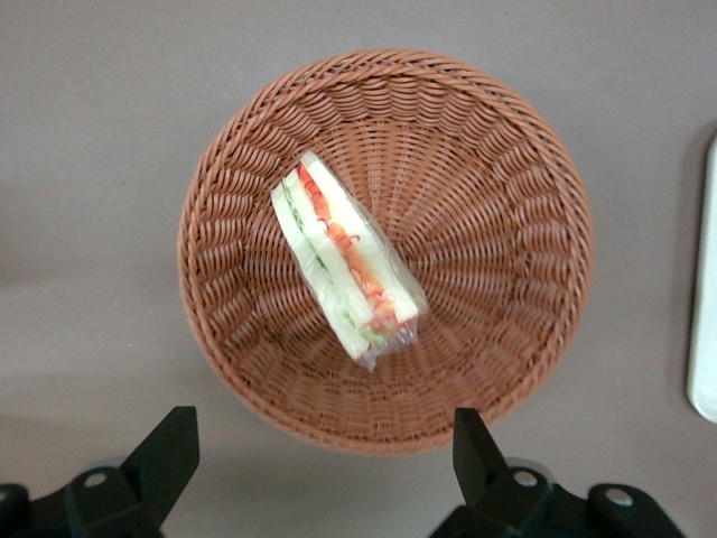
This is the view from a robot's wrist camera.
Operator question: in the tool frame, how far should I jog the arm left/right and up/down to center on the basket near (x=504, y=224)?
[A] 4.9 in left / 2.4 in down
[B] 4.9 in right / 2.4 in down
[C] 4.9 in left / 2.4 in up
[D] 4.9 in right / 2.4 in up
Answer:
[D] 4.9 in right / 2.4 in up
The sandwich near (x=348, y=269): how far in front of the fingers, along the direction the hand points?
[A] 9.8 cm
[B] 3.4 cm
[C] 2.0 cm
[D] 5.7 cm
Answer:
[A] 9.8 cm
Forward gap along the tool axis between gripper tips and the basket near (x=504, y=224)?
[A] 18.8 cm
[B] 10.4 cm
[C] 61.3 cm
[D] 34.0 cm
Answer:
[A] 18.8 cm
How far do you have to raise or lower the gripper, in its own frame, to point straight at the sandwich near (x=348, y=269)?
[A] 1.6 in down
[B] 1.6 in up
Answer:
[B] 1.6 in up
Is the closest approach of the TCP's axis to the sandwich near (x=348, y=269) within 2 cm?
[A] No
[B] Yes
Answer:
[A] No
